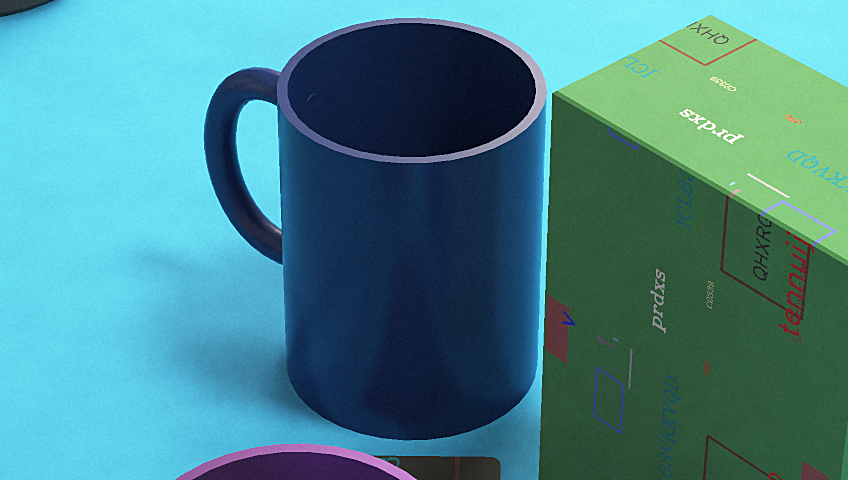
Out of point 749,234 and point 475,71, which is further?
point 475,71

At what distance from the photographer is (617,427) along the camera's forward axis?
70.7 cm

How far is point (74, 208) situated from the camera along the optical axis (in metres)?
0.885

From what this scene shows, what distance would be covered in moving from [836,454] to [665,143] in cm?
8.5

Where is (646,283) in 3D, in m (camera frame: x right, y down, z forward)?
(0.056, 0.011, 0.673)

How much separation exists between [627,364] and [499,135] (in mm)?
128

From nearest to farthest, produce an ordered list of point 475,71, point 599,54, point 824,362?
point 824,362 < point 475,71 < point 599,54

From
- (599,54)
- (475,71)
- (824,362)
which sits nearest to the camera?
(824,362)

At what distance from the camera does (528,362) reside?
0.800m

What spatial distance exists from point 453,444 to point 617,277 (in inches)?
4.89

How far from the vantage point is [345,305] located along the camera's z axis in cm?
76.6

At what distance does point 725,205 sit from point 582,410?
0.100 m

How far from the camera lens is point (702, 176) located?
2.102 ft

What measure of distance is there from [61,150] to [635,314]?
11.61 inches

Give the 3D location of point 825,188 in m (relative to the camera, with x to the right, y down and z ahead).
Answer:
(0.095, -0.012, 0.636)

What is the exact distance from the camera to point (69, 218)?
0.880 m

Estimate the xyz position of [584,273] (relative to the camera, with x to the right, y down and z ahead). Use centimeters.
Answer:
(4.1, 0.9, 69.1)

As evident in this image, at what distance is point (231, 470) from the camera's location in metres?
0.634

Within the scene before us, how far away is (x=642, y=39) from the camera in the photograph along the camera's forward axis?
0.971 metres

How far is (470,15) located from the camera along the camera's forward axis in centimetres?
98.5

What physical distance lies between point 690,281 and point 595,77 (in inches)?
2.30

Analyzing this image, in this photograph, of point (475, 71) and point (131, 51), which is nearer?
point (475, 71)

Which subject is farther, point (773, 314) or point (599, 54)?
point (599, 54)
